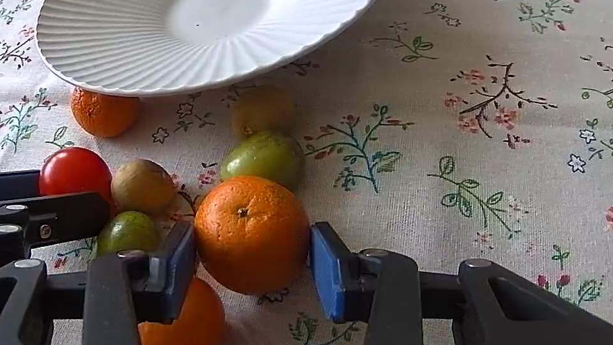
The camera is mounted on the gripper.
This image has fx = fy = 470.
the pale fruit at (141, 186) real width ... 1.1 inches.
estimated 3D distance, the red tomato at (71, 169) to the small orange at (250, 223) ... 3.8 inches.
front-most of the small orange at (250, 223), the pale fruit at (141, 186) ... The small orange.
